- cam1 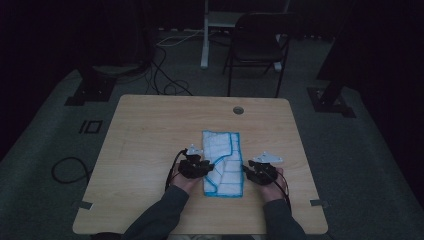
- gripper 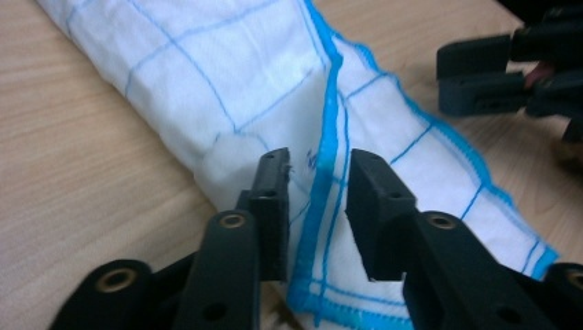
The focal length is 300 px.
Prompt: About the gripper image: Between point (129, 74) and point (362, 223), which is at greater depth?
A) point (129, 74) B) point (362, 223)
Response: A)

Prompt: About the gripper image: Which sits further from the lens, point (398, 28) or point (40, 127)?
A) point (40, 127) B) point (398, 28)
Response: B)

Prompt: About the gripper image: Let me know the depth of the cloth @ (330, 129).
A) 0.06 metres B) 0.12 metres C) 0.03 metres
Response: B)

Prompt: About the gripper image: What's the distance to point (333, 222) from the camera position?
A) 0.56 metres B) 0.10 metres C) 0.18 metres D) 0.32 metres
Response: B)

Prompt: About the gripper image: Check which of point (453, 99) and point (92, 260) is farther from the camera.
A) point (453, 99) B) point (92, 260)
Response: A)

